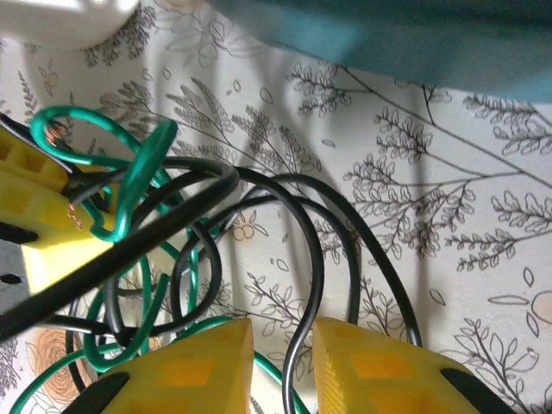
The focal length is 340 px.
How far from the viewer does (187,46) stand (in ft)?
0.439

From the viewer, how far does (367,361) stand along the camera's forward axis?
71 millimetres

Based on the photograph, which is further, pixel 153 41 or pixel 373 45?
pixel 153 41

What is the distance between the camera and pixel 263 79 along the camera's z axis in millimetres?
121

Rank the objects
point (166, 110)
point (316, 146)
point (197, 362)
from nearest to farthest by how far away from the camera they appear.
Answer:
point (197, 362), point (316, 146), point (166, 110)

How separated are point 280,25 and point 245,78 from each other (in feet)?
0.072

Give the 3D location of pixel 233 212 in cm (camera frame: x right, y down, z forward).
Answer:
(-1.7, 0.2, 12.4)

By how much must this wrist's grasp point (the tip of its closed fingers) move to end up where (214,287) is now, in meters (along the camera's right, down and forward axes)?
(-0.024, -0.007, 0.025)

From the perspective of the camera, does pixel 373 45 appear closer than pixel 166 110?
Yes

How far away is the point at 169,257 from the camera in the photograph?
0.138 metres

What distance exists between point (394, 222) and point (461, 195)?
0.067 feet

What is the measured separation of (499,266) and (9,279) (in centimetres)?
14.6

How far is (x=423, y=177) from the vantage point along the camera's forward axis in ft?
0.330

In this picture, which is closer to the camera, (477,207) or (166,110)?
(477,207)

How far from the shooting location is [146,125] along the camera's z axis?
0.142 m

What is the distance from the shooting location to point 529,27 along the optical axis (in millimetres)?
85

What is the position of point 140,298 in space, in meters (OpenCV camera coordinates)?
(-0.059, 0.040, 0.144)

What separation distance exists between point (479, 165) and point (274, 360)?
3.62 inches

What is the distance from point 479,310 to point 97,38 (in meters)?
0.174

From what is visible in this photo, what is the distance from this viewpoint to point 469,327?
0.315ft

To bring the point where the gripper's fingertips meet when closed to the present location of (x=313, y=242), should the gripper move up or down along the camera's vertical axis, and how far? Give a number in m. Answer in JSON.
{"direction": "up", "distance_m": 0.024}

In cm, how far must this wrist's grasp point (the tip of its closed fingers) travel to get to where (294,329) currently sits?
2.5

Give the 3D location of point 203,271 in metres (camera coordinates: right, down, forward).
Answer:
(-0.029, 0.025, 0.131)

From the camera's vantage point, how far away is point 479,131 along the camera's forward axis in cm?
9.5

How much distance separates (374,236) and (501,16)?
0.068 meters

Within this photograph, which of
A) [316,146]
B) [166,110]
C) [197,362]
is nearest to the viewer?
[197,362]

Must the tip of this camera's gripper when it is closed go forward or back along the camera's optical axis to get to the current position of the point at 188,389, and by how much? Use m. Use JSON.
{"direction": "back", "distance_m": 0.034}
